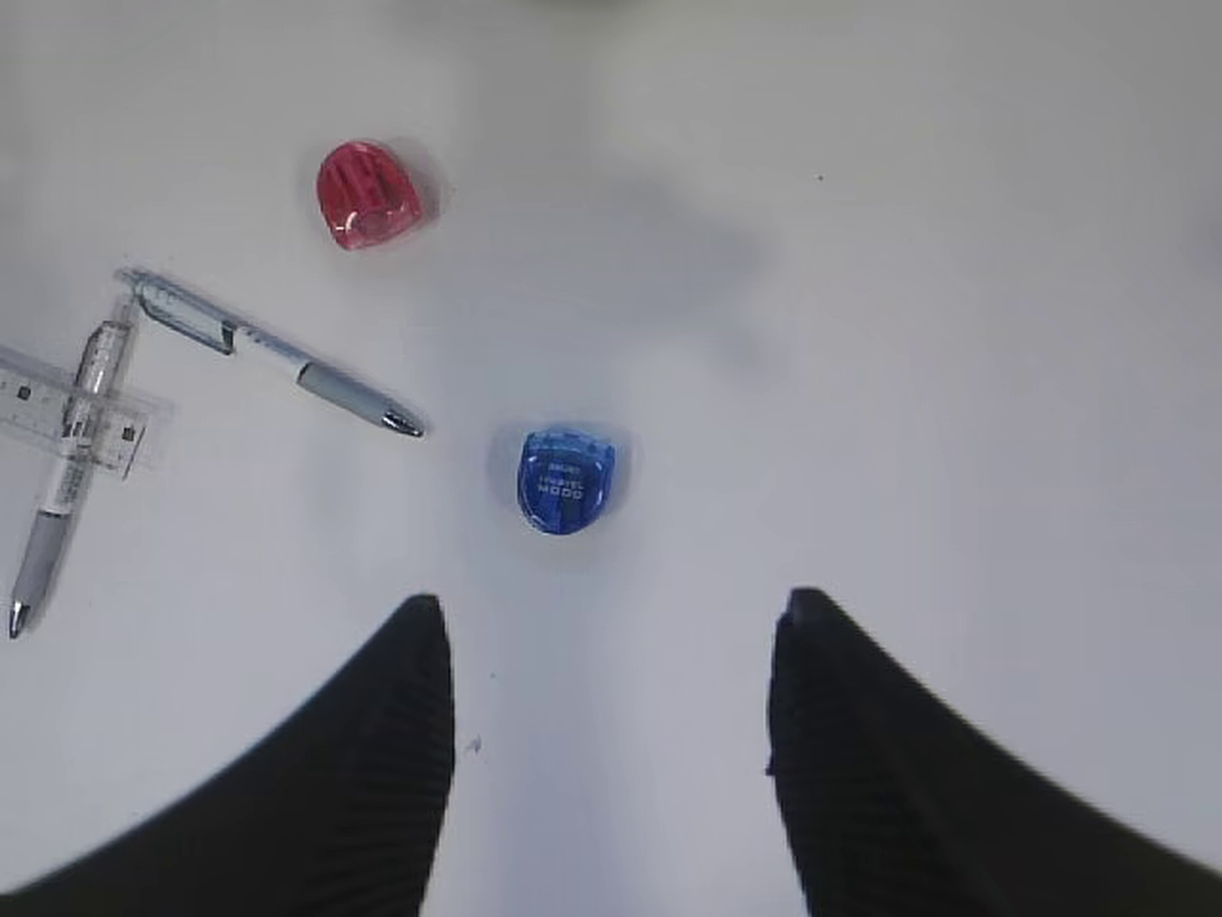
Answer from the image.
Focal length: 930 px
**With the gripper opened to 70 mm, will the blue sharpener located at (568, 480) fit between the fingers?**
yes

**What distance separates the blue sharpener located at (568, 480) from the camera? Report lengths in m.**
0.370 m

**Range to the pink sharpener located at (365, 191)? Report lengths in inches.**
15.2 in

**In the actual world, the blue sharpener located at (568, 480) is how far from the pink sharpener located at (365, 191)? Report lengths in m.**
0.146 m

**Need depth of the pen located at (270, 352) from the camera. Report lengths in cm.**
39.5 cm

